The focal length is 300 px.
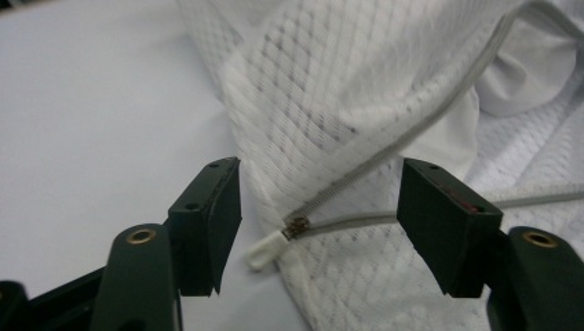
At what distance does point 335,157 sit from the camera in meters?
0.13

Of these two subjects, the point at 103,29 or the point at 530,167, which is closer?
the point at 530,167

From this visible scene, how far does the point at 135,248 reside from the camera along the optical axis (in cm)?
6.2

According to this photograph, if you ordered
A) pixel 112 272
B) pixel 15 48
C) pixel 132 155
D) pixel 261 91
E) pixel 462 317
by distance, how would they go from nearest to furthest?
pixel 112 272 → pixel 462 317 → pixel 261 91 → pixel 132 155 → pixel 15 48

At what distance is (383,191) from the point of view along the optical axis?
0.488 ft

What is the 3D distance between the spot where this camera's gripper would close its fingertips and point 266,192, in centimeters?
3.0

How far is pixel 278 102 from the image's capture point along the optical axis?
139 mm

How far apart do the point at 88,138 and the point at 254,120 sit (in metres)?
0.11

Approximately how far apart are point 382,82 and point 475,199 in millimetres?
81

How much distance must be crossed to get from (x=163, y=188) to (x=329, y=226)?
0.09 meters

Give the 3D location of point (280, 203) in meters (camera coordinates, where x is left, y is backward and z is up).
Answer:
(0.005, -0.133, -0.017)

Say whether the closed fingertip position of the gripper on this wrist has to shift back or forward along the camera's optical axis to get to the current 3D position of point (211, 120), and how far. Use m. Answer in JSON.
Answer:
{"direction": "forward", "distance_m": 0.074}

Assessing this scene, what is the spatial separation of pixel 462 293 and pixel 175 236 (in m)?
0.07

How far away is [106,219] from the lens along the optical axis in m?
0.15

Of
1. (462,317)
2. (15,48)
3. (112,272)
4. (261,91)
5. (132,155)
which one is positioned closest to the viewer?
(112,272)

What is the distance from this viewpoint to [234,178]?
0.09 meters

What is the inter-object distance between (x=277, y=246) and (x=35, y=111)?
0.20 metres

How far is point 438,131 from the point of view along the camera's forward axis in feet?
0.58

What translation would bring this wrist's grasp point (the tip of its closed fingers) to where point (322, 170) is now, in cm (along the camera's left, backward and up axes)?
(-0.4, -1.6, 0.6)

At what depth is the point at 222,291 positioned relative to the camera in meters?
0.12

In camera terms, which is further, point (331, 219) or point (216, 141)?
point (216, 141)

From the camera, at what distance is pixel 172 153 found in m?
0.17

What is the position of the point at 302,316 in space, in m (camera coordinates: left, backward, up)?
(-0.004, -0.117, -0.059)

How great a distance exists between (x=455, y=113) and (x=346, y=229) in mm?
112

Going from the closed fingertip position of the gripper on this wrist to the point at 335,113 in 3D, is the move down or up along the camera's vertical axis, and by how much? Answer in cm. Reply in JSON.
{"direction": "up", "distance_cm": 3.0}

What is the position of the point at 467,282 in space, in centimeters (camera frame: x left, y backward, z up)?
(-4.2, -7.1, -2.8)

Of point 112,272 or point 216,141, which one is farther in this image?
point 216,141
